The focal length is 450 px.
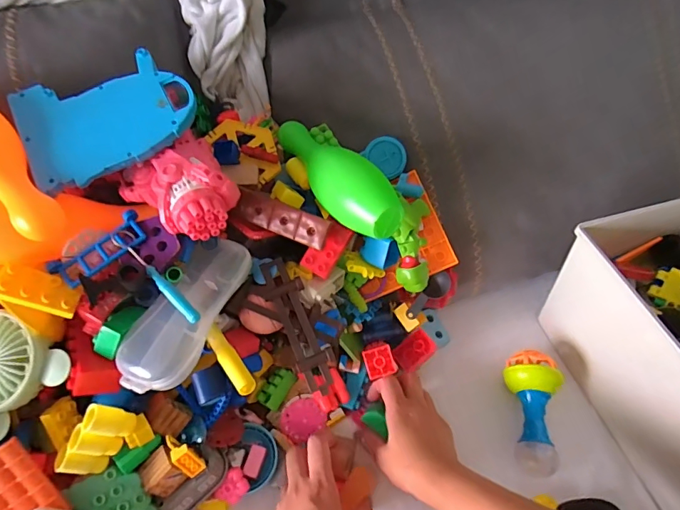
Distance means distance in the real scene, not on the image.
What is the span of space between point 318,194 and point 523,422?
0.340 m

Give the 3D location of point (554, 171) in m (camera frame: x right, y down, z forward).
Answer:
(0.275, -0.107, 0.572)

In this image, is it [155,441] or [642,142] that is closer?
[155,441]

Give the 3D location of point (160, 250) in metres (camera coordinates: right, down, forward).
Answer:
(-0.168, -0.004, 0.417)

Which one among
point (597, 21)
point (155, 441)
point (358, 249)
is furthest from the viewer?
point (597, 21)

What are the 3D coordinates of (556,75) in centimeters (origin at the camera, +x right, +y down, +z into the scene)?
(27.5, -22.8, 56.7)

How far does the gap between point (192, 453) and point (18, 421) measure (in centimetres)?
16.8

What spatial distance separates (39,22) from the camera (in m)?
0.473

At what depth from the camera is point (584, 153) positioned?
577 mm

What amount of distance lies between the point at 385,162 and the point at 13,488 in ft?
1.580

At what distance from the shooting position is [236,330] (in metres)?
0.485

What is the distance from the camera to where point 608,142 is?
22.86 inches

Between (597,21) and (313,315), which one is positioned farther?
(597,21)

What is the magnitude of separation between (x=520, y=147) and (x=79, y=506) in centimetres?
60.8

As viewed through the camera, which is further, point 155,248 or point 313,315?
point 313,315

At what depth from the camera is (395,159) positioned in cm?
53.6

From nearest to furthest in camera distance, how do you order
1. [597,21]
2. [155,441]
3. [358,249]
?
[155,441] < [358,249] < [597,21]

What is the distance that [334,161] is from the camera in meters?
0.445

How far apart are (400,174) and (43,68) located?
1.297 feet

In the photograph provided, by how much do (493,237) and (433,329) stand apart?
0.140 metres

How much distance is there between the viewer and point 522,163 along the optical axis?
56.1cm

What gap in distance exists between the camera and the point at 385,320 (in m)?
0.565

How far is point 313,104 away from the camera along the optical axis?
567mm
